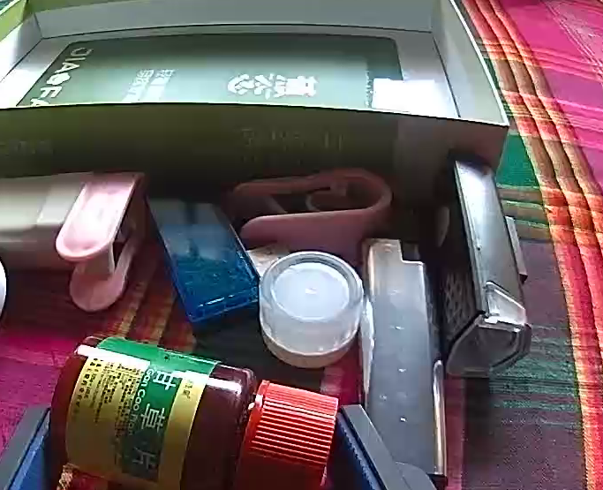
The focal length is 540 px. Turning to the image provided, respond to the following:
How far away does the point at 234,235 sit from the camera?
157mm

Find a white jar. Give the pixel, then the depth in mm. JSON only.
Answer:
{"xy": [311, 305], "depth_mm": 137}

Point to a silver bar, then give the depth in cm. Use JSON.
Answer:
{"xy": [401, 341], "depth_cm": 14.0}

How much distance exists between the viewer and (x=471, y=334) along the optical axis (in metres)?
0.127

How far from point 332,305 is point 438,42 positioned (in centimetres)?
19.1

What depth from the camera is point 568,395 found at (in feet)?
0.450

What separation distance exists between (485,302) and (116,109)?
127 mm

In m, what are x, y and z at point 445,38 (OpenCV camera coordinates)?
(0.075, -0.101, 0.250)

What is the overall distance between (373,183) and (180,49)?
156 mm

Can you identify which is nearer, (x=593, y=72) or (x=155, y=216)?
(x=155, y=216)

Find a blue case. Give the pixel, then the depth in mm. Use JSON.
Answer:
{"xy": [207, 262], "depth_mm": 150}

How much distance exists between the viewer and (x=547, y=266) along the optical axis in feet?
0.559

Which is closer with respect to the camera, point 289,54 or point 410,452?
point 410,452

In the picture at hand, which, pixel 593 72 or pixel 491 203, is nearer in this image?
pixel 491 203

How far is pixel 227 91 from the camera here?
237 mm

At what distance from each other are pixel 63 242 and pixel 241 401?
0.074m

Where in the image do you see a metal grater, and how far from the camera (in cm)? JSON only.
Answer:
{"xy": [478, 262], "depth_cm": 13.4}

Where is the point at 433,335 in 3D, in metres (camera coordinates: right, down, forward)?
(0.036, 0.023, 0.141)

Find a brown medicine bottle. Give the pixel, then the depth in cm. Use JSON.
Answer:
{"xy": [156, 424], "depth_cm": 9.7}

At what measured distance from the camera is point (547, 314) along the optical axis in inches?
6.17

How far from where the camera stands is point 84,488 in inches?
4.52

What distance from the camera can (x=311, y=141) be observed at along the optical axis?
0.174m
